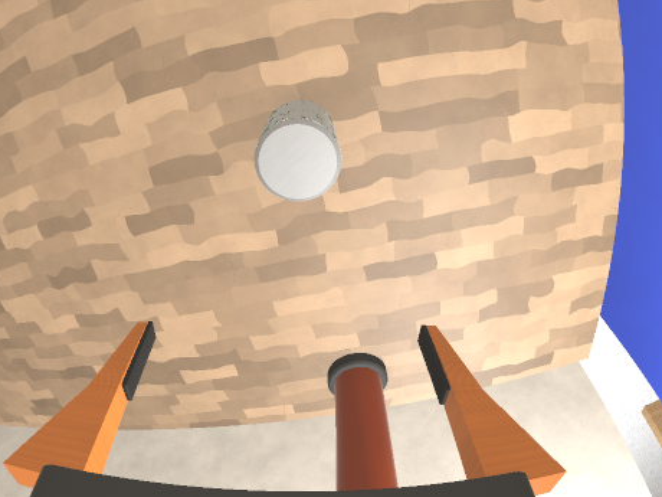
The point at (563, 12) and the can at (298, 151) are 354 mm apart.
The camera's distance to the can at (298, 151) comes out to 340 mm.
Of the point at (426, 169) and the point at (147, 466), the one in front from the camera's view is the point at (426, 169).
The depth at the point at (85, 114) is 410 mm.
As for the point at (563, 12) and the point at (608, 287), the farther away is the point at (608, 287).
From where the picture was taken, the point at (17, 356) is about 594 mm away.
